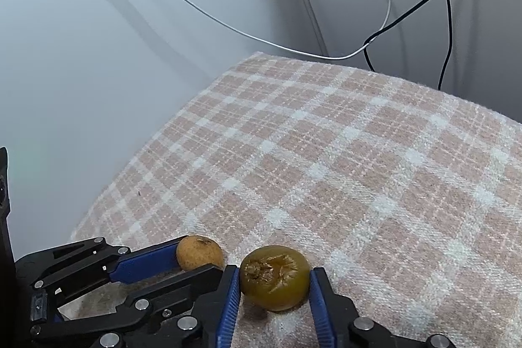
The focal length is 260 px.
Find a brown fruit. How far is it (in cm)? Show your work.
Location: (196, 251)
Opposite edges: (176, 254), (222, 250)
Apparent span = sqrt((222 - 176)^2 + (254 - 250)^2) = 46 px
Real span ≈ 2.6 cm
Depth = focal length * real span / apparent span = 260 * 2.6 / 46 = 14.7 cm
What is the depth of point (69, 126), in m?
0.212
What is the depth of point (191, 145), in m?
0.234
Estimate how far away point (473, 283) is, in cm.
9.2
